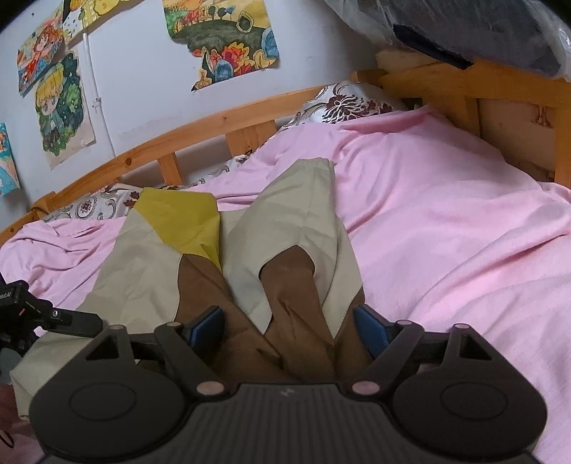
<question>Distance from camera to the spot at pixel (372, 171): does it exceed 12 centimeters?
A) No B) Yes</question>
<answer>B)</answer>
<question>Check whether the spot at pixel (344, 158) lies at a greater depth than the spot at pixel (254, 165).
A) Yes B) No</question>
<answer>B)</answer>
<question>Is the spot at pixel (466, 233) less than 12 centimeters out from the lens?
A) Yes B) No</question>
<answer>B)</answer>
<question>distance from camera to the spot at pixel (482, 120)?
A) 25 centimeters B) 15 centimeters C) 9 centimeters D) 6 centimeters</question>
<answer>A)</answer>
